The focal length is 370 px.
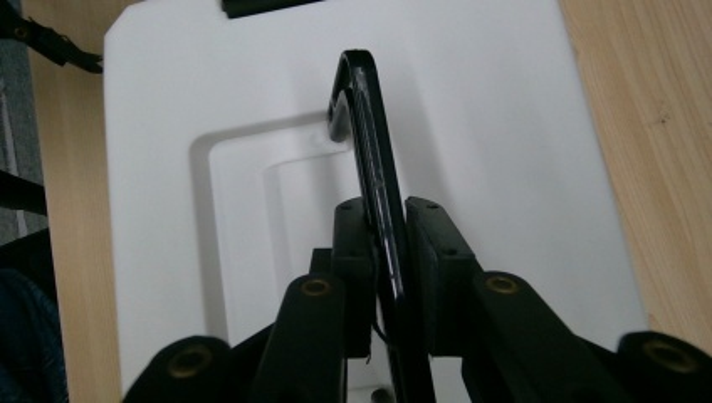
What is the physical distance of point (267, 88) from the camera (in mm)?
136

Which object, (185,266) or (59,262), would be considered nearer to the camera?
(185,266)

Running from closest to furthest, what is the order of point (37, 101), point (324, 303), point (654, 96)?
point (324, 303) → point (654, 96) → point (37, 101)

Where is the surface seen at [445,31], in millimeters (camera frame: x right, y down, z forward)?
(34, -63, 134)

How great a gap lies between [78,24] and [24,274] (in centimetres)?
26.1

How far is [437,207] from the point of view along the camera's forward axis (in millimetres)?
92

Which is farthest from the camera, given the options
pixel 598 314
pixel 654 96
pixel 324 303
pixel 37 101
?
pixel 37 101

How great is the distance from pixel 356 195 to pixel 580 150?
78 millimetres

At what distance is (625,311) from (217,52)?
0.17m

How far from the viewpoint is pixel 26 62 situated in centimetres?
106.9

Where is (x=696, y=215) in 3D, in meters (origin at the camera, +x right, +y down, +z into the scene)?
(0.237, 0.009, 0.251)

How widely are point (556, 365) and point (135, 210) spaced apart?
0.14 m

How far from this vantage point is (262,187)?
0.14 m

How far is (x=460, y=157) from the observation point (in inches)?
5.04

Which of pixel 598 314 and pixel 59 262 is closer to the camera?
pixel 598 314

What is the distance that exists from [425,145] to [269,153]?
5.7 cm

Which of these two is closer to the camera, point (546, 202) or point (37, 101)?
point (546, 202)

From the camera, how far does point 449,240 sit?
7.7 cm

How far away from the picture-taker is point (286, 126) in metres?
0.14

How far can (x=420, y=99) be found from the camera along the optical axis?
0.434 ft

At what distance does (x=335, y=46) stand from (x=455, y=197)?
72 mm

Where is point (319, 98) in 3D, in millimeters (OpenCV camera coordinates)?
(-13, -38, 134)

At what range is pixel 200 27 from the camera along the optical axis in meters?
0.14
